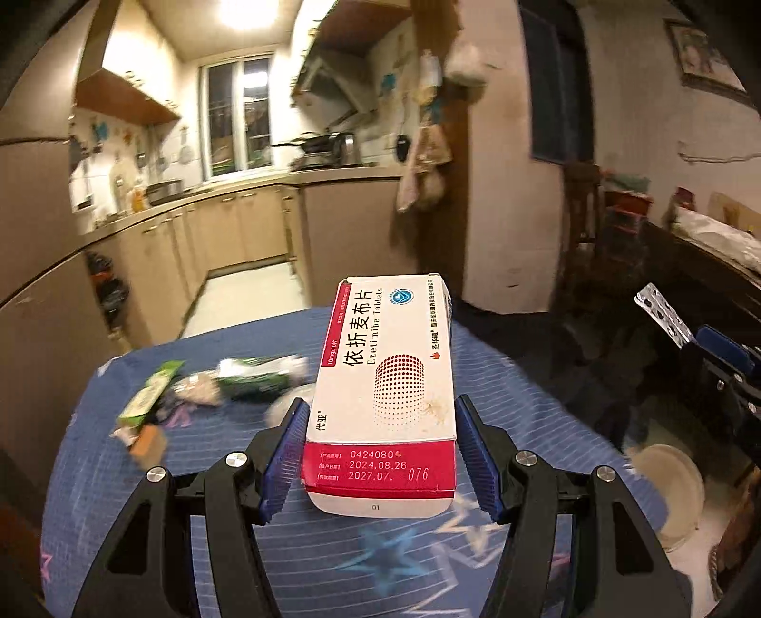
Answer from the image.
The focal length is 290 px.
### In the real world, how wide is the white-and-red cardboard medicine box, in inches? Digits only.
2.3

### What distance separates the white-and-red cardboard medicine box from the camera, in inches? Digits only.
4.5

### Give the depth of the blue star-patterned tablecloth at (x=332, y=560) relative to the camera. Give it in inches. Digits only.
7.3

